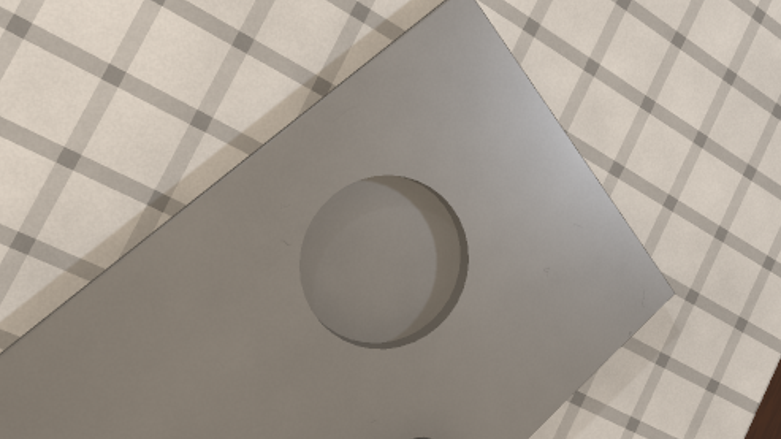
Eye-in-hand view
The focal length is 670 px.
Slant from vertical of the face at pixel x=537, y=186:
90 deg
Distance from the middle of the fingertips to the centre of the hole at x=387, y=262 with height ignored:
4.9 cm
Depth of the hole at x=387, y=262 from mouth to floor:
0.7 cm
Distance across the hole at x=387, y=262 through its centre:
4.9 cm
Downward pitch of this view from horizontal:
74 deg
